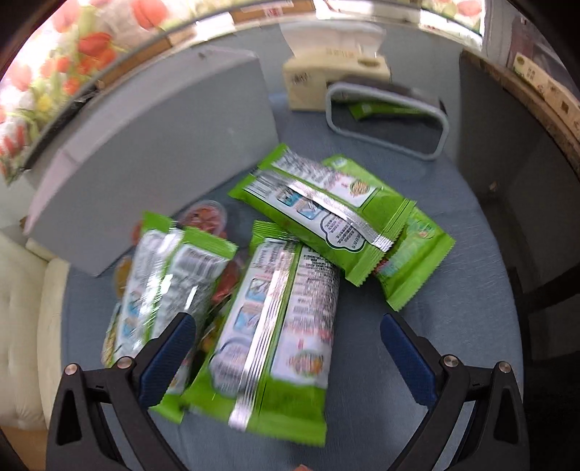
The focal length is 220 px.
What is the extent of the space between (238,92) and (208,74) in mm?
35

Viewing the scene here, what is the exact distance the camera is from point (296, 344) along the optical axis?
0.12 metres

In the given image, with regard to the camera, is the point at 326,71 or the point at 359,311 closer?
the point at 359,311

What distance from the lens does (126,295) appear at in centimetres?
13.0

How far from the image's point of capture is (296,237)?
0.17 m

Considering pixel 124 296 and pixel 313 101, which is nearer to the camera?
pixel 124 296

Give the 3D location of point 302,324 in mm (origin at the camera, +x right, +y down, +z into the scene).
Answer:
(9, 42, 123)

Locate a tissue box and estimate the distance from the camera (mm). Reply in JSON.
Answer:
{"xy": [337, 69], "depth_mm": 196}

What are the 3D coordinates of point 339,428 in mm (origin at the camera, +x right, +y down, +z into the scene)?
(38, 129, 120)

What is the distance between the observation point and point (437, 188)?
0.617ft

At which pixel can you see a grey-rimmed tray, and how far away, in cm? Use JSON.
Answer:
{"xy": [431, 120], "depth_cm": 15.8}

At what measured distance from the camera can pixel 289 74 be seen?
0.719 ft

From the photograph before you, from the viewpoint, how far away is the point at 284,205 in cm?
17.2

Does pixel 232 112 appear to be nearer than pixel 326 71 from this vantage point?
Yes

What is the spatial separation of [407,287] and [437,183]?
135 millimetres

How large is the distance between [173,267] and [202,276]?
0.068 ft

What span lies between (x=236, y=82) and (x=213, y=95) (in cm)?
2.3

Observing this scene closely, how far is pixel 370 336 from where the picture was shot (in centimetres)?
14.6

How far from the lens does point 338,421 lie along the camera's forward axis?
122 mm
